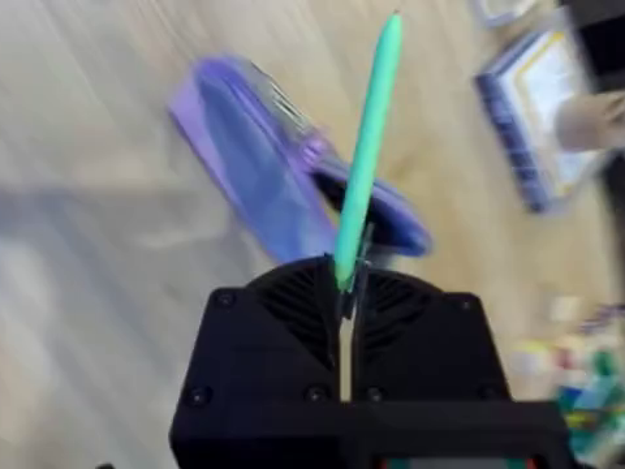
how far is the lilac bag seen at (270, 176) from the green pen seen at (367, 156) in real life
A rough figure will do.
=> roughly 14 centimetres
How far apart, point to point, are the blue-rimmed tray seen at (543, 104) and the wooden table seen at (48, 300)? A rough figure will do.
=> roughly 49 centimetres
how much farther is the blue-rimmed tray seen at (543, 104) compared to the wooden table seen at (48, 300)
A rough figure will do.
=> roughly 16 centimetres
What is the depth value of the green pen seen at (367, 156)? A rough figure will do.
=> roughly 19 centimetres
